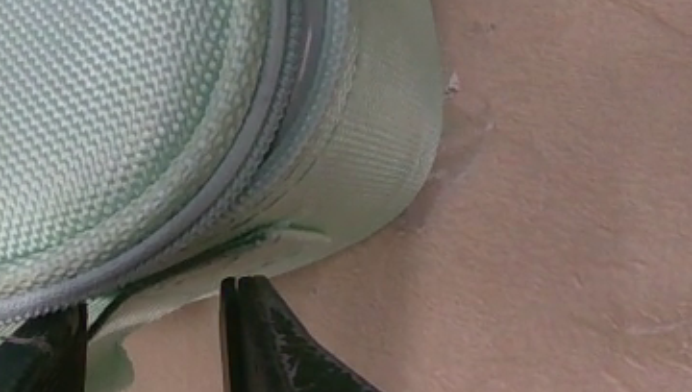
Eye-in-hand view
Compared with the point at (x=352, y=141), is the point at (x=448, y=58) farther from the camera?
Yes.
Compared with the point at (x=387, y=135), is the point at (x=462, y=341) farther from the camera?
Yes.
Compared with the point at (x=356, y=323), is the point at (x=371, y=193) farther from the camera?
No.
